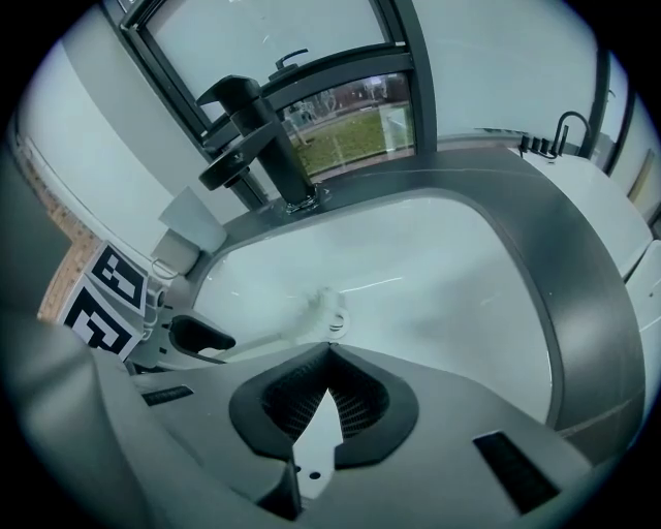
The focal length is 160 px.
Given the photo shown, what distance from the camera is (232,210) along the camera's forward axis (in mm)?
800

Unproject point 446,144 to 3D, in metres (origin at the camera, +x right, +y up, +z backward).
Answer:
(0.615, 0.632, -0.577)

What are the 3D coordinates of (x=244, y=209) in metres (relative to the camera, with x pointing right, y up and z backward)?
(-0.542, 0.353, -0.890)

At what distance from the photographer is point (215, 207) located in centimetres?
68.7

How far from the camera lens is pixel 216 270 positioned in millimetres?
287

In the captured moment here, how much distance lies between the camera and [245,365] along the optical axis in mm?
72

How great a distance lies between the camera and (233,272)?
303mm

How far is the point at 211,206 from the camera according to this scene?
663 millimetres

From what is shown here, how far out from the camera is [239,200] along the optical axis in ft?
2.789

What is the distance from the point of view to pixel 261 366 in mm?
73

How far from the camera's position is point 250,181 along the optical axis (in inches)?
33.47

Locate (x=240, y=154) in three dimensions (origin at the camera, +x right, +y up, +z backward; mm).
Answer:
(-101, 125, -140)
